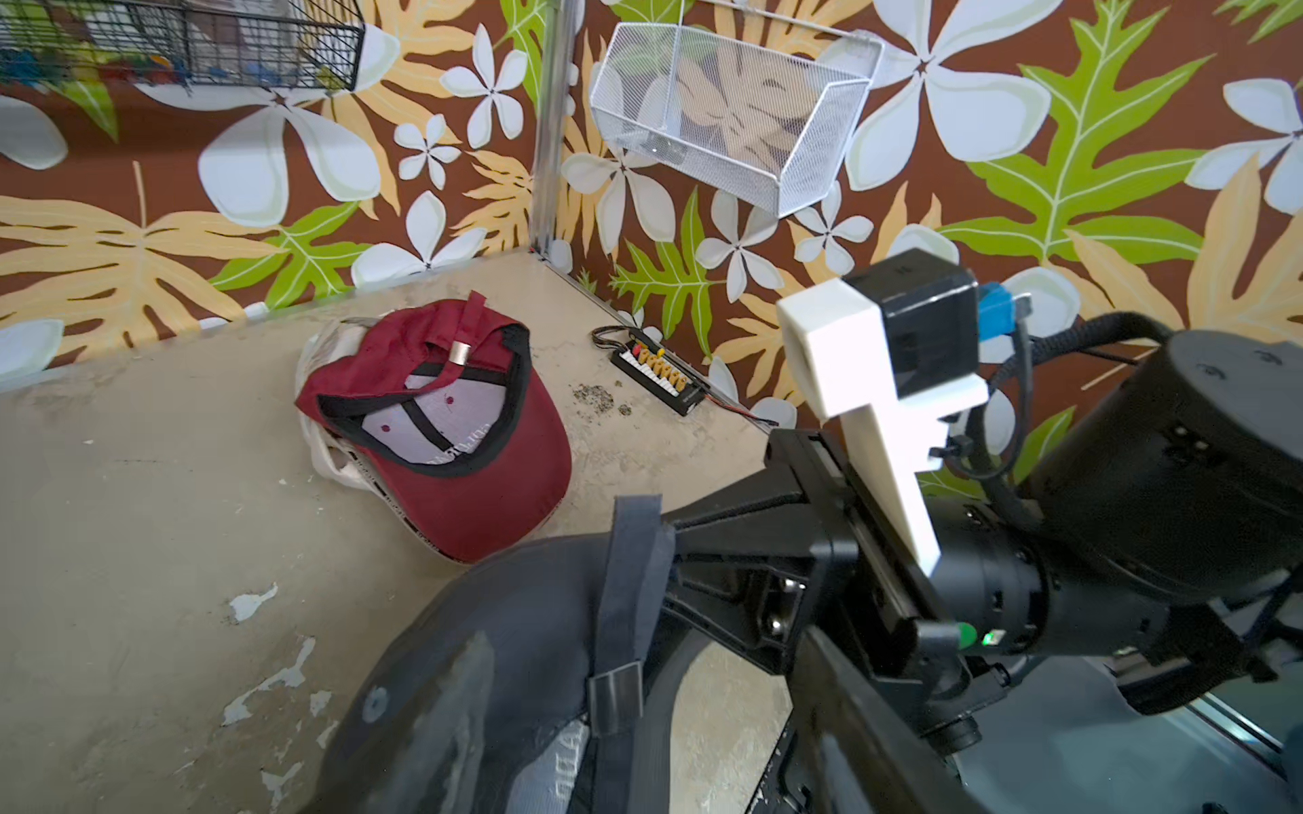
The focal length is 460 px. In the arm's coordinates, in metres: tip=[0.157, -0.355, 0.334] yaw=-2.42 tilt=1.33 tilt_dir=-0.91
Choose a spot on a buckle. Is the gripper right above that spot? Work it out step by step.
Buckle: pixel (614, 694)
Where the gripper would land: (580, 768)
Error right in the picture ≈ 0.005 m
Error up in the picture ≈ 0.014 m
Picture right, in the arm's axes = (cos(yaw), sin(yaw)) = (cos(-2.42), sin(-2.42)) = (-0.751, -0.661)
Picture up, in the arm's axes = (-sin(yaw), cos(yaw)) = (0.661, -0.751)
Move = error right · picture right + error up · picture up = 0.005 · (-0.751, -0.661) + 0.014 · (0.661, -0.751) = (0.005, -0.014) m
Goal = tip + move = (0.157, -0.355) + (0.005, -0.014) = (0.162, -0.369) m
Distance to move = √(0.005² + (-0.014)²) = 0.015 m
Lined up (within 0.02 m)? 0.015 < 0.02, so yes
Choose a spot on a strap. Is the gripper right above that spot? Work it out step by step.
Strap: pixel (626, 565)
Where the gripper would land: (580, 768)
Error right in the picture ≈ 0.003 m
Error up in the picture ≈ 0.043 m
Picture right, in the arm's axes = (cos(yaw), sin(yaw)) = (cos(-2.42), sin(-2.42)) = (-0.751, -0.661)
Picture up, in the arm's axes = (-sin(yaw), cos(yaw)) = (0.661, -0.751)
Move = error right · picture right + error up · picture up = 0.003 · (-0.751, -0.661) + 0.043 · (0.661, -0.751) = (0.026, -0.034) m
Goal = tip + move = (0.157, -0.355) + (0.026, -0.034) = (0.183, -0.389) m
Distance to move = √(0.026² + (-0.034)²) = 0.043 m
Lined up (within 0.02 m)? 0.043 ≥ 0.02, so no
